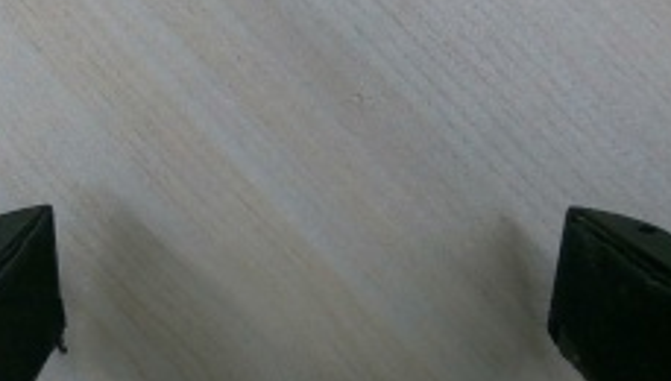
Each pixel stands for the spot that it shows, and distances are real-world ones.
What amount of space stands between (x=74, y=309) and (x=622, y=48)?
105 mm

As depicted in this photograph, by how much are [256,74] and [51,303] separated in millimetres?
52

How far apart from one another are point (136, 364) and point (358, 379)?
39 millimetres

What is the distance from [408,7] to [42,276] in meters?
0.075

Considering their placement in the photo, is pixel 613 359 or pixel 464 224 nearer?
pixel 613 359

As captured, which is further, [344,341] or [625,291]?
[344,341]

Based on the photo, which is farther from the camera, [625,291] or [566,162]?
[566,162]

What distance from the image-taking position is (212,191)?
10.9 cm

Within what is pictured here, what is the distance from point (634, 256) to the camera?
0.268 feet

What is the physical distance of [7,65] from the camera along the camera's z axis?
107mm

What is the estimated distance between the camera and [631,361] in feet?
0.267

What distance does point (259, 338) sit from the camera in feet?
0.357

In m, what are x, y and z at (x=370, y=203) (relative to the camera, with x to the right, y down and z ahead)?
(0.006, 0.002, 0.112)

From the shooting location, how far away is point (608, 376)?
0.086m

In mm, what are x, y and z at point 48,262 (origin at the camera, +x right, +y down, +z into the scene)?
(-39, 10, 82)

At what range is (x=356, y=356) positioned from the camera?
11.0 cm

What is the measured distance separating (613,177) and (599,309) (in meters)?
0.036

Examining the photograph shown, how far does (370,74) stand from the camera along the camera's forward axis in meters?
0.113

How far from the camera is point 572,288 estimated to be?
9.2 centimetres

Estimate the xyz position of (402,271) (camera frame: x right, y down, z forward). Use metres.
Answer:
(0.011, 0.014, 0.111)

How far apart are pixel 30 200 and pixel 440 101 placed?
0.242ft
